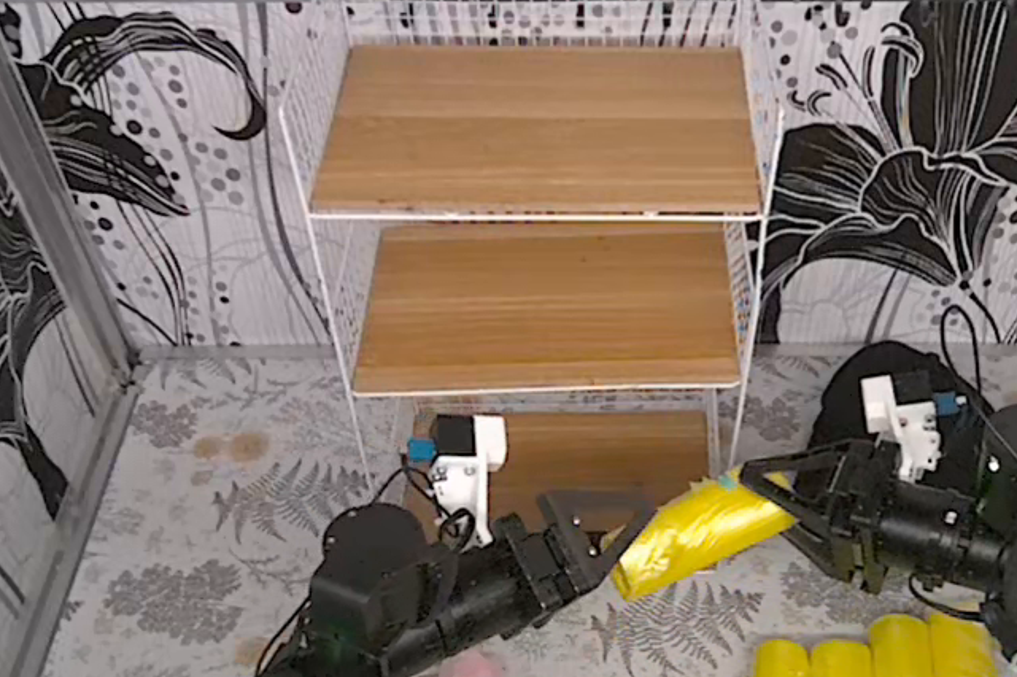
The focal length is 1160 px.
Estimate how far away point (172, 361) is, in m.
1.254
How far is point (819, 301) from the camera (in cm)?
123.9
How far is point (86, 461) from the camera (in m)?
1.213
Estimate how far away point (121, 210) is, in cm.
113.2
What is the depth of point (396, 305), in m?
0.942
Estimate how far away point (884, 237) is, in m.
1.176
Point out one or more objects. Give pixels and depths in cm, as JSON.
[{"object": "white wire wooden shelf", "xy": [531, 186], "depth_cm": 75.8}]
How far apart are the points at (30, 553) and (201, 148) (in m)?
0.424
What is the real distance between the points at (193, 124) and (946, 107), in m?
0.692
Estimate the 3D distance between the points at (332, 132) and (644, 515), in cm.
34.6
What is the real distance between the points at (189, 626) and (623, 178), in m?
0.573
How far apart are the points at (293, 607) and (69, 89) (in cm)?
50.1
